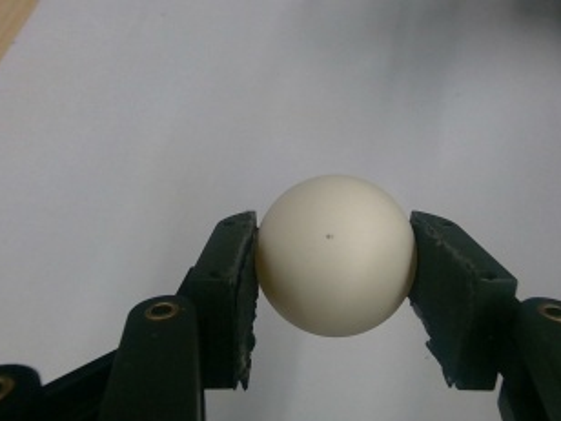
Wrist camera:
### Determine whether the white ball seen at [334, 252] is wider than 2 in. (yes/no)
no

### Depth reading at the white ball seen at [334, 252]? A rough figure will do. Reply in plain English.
Roughly 3 in.

